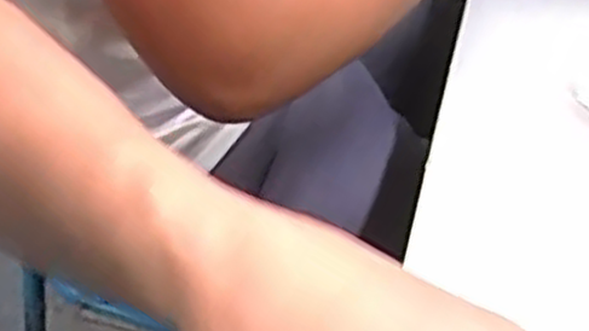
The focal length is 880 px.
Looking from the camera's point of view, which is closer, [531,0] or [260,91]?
[260,91]

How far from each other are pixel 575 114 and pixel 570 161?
0.04 meters

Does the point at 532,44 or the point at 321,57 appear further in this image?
the point at 532,44

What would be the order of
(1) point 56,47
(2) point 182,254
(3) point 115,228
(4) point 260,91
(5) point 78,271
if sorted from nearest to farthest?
(2) point 182,254, (3) point 115,228, (5) point 78,271, (1) point 56,47, (4) point 260,91

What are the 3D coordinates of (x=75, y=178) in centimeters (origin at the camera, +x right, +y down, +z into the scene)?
(-7.5, 0.5, 30.9)

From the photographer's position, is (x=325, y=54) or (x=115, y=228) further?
(x=325, y=54)

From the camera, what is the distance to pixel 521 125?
86.8cm

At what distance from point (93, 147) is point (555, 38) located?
0.57 meters

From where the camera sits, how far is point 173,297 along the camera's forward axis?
0.26 meters

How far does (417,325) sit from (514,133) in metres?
0.70

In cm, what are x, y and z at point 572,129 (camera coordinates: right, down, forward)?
(17.9, -2.3, 55.4)

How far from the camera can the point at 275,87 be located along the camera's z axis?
1.604 feet

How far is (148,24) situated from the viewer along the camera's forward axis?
486mm

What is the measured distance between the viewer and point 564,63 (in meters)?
0.81

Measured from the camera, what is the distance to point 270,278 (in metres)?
0.24

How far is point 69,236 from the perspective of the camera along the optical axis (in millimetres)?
306

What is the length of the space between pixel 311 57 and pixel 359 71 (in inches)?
13.19

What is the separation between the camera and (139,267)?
10.68 inches

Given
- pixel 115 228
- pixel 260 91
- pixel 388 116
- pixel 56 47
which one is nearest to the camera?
pixel 115 228

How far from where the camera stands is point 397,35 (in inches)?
39.66

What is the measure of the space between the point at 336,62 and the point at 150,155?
0.667ft

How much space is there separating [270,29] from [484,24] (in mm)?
432

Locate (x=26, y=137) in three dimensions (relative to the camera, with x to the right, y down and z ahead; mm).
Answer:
(-101, -10, 342)
